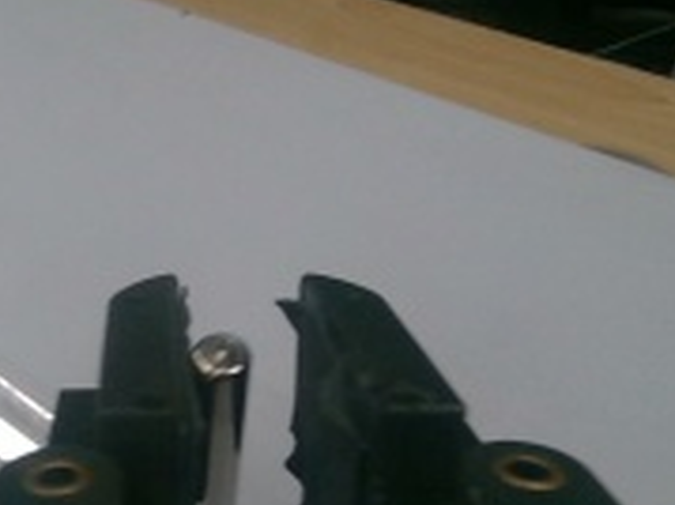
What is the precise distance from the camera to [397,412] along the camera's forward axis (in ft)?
0.25

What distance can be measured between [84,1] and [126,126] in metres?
0.10

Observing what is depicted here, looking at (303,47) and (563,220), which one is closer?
(563,220)

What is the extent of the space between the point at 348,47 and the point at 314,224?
146mm

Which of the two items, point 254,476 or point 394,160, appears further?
point 394,160

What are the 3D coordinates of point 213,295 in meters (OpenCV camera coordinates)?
(-0.029, 0.010, 0.189)

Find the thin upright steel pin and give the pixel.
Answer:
(213, 495)

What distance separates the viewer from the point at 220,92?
0.867 feet

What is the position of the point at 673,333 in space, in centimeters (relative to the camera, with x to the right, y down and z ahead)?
(7.2, 1.8, 19.7)

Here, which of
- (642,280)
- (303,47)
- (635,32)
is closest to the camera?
(642,280)

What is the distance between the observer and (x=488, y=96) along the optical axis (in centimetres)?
31.7

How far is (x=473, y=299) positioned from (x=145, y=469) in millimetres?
136

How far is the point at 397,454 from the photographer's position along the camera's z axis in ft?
0.25

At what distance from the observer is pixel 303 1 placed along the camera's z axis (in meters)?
0.37

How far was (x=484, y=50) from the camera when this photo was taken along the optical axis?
34.6 cm

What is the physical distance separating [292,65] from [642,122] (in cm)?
12.2

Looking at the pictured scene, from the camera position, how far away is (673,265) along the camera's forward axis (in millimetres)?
216

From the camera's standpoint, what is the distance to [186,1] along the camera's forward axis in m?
0.36
